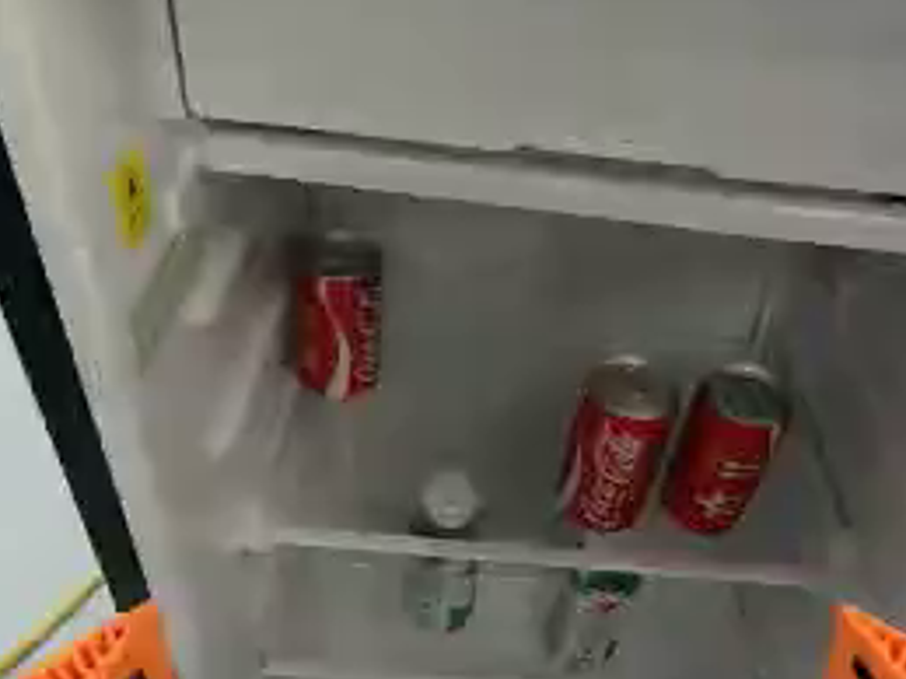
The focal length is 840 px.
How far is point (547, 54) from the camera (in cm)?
30.3
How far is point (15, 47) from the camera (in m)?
0.223
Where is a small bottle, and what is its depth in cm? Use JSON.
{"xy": [439, 582], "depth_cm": 63.3}
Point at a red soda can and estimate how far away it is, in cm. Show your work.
Pixel: (337, 267)
Endpoints: (332, 397), (342, 233)
Size in pixels = √((342 − 332)² + (397 − 233)²) = 164 px
Actual size ≈ 11.1 cm
Distance from the camera = focal length × actual size ÷ size in pixels = 840 × 11.1 ÷ 164 = 56.9 cm
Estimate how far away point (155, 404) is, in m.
0.349
